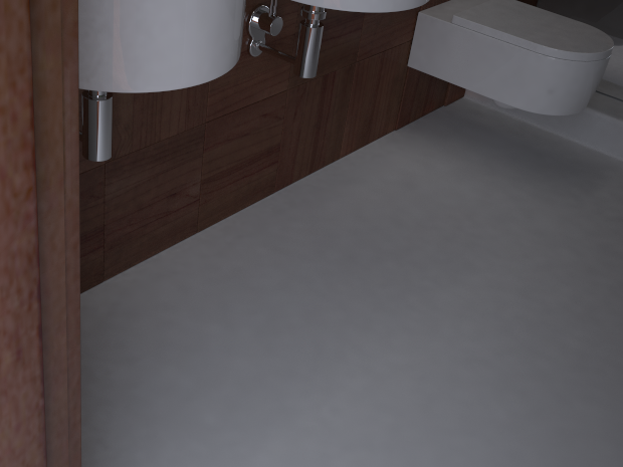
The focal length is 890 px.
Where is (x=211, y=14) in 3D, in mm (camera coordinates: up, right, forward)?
(327, -150, 1328)

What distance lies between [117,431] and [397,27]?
1538 mm

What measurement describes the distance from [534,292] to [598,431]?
478mm

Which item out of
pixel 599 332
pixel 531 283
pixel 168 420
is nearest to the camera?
pixel 168 420

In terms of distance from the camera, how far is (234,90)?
216 cm

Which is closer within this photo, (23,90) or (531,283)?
(23,90)

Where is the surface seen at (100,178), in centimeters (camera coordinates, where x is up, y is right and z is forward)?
(12, -45, 191)

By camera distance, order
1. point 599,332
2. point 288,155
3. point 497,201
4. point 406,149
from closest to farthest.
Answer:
point 599,332 → point 288,155 → point 497,201 → point 406,149

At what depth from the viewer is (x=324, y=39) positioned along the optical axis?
2.38 m

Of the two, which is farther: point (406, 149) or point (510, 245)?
point (406, 149)

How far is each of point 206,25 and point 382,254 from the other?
112cm

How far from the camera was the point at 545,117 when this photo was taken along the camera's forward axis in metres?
3.12

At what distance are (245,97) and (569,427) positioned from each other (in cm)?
107

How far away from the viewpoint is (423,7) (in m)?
2.75

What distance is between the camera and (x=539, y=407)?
1.92 meters

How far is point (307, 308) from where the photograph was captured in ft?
6.87

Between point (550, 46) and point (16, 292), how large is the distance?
2.04 metres

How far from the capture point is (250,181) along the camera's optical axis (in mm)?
2392

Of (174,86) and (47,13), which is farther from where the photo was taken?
(174,86)

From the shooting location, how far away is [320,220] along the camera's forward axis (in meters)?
2.43

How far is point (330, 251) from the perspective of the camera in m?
2.31

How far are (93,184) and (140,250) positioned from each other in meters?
0.28

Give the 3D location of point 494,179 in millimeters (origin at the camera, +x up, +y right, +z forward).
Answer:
(167, 565, 2774)
